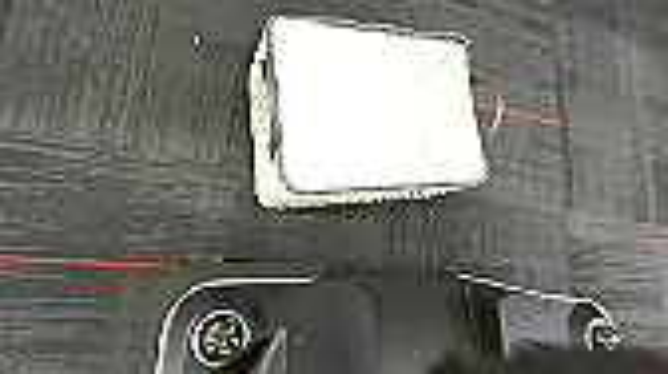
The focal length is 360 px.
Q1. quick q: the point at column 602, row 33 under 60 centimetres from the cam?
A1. No.

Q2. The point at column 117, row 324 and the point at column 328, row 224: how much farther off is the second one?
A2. Roughly 15.2 centimetres farther from the camera.

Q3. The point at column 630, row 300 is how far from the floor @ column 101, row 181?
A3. My estimate is 130.6 centimetres.

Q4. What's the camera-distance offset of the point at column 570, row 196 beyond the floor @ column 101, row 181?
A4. My estimate is 38.2 centimetres.

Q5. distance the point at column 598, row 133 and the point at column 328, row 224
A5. I get 89.9 centimetres.

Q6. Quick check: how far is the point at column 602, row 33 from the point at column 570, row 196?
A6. Roughly 58.2 centimetres in a straight line.

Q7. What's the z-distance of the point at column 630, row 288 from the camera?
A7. Depth: 98.4 centimetres.

